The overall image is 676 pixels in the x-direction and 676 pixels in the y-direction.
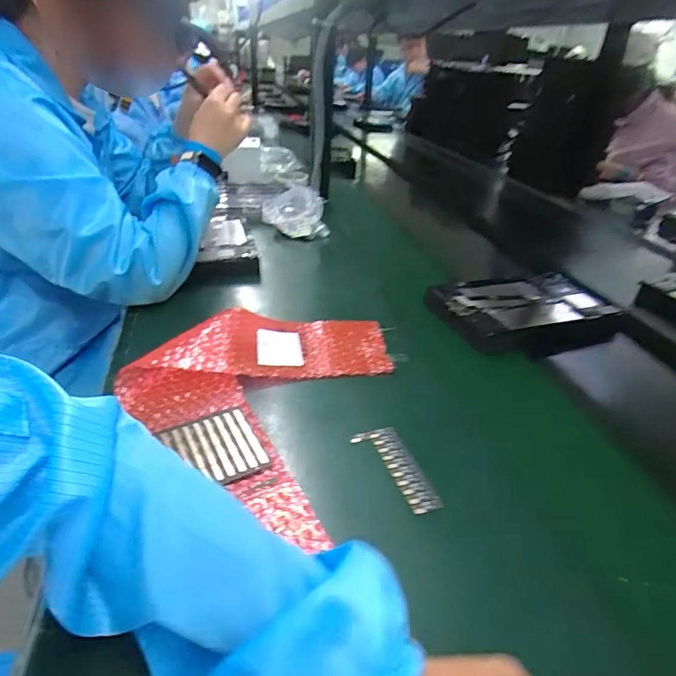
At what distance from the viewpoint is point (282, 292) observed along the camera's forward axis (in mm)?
922

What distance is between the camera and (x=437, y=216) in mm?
1655

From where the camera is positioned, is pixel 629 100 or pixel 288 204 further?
pixel 629 100

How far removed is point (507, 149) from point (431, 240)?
44.7 cm

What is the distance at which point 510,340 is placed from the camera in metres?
0.588

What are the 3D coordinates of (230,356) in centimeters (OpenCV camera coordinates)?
(-12.0, 2.1, 52.4)

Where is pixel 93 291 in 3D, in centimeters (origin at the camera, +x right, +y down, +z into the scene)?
(-31.7, -6.1, 60.5)

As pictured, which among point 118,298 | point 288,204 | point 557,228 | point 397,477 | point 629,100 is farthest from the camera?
point 629,100

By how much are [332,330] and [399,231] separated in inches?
47.52

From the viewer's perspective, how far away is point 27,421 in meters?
0.251

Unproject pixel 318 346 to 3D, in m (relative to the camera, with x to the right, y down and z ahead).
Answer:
(-0.024, 0.011, 0.575)

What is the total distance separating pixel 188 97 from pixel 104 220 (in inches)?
14.38

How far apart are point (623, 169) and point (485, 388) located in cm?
139.5

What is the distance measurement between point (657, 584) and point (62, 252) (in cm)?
74.9

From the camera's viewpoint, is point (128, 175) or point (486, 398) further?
point (128, 175)

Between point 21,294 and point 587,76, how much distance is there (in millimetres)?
1438

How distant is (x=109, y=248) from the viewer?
58.1 centimetres

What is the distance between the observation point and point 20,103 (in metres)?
0.534

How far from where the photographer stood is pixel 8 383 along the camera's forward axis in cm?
25.8

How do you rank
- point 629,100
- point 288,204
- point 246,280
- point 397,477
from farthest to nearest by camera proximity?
point 629,100 > point 288,204 > point 246,280 > point 397,477

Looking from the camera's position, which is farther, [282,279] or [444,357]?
[282,279]

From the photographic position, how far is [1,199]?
562 mm

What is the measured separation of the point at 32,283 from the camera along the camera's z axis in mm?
702
